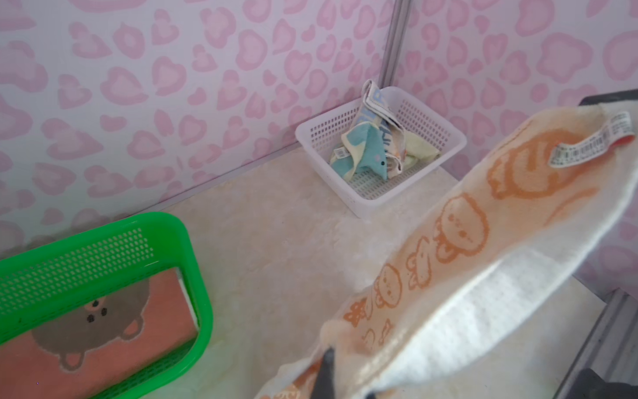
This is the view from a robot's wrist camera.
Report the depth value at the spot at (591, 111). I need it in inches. 5.3 in
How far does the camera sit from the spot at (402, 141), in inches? 29.1 in
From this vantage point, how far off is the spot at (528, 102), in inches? 23.3 in
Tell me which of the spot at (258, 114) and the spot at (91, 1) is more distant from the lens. the spot at (258, 114)
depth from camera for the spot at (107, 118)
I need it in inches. 20.6 in
